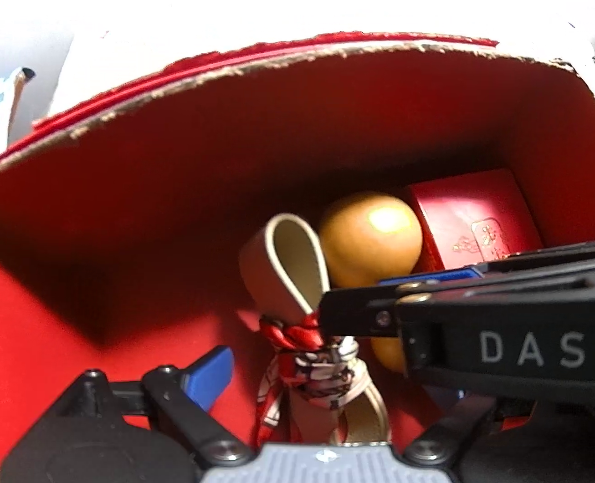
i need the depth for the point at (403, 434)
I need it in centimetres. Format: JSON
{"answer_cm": 18.7}

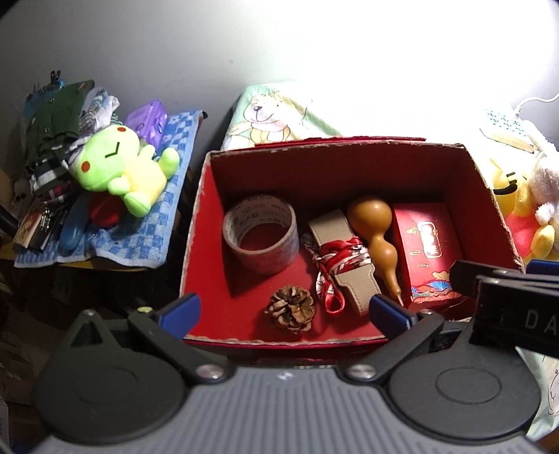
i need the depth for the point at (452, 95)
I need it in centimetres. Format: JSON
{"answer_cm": 50.5}

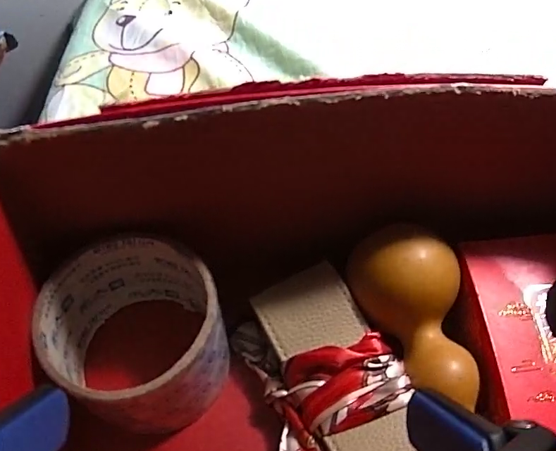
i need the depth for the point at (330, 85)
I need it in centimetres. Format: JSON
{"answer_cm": 19.5}

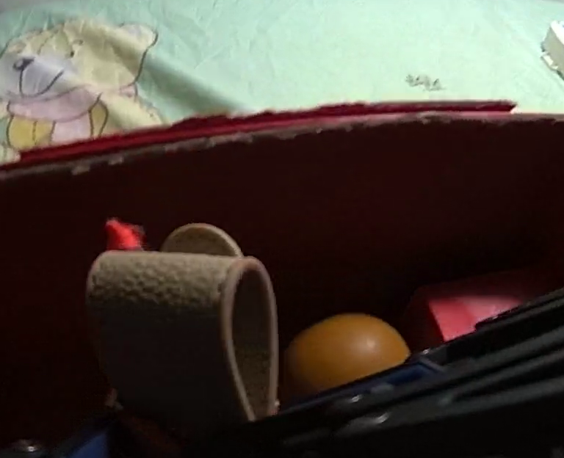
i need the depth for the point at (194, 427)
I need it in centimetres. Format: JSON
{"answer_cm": 12.5}

